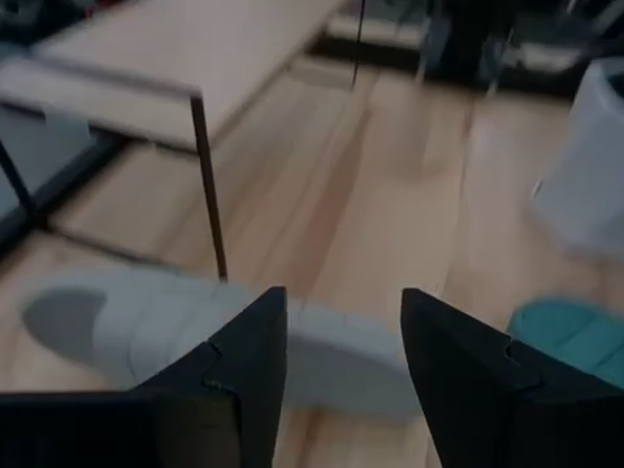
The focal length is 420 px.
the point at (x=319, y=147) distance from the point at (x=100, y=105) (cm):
28
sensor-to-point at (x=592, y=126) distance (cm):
35
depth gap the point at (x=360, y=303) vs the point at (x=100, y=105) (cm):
7
